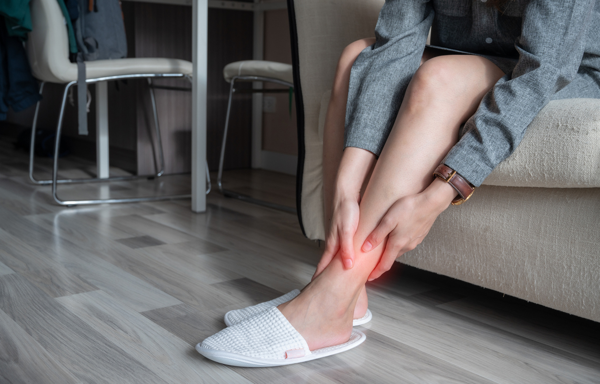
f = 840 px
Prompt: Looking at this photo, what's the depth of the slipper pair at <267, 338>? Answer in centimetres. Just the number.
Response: 120

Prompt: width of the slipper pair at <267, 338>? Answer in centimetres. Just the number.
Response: 9

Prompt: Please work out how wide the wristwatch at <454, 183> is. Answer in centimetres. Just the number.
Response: 4

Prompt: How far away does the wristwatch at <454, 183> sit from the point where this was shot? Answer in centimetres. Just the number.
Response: 117

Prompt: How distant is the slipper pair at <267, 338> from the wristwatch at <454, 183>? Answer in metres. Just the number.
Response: 0.34

